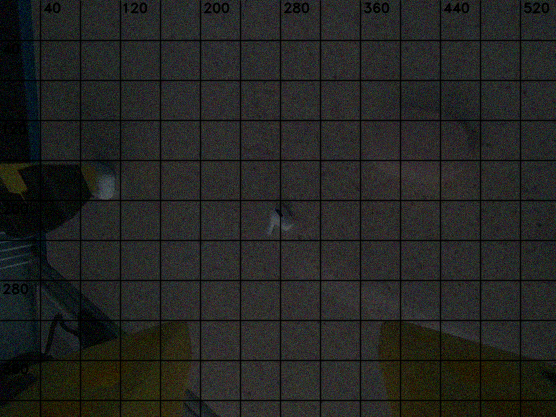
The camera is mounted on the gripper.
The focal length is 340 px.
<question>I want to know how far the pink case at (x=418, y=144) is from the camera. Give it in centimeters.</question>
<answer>19.6 cm</answer>
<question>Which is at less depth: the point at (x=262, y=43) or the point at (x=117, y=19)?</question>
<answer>The point at (x=262, y=43)</answer>
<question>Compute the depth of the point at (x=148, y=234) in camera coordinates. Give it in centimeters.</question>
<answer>42.0 cm</answer>
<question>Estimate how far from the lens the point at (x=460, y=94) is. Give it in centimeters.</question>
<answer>20.1 cm</answer>
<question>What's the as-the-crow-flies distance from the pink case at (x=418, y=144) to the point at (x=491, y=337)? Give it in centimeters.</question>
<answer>13.1 cm</answer>
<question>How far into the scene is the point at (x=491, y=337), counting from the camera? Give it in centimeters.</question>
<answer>21.3 cm</answer>
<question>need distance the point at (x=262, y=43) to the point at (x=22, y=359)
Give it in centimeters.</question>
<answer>52.0 cm</answer>
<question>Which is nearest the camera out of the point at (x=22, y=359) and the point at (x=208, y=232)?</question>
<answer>The point at (x=208, y=232)</answer>
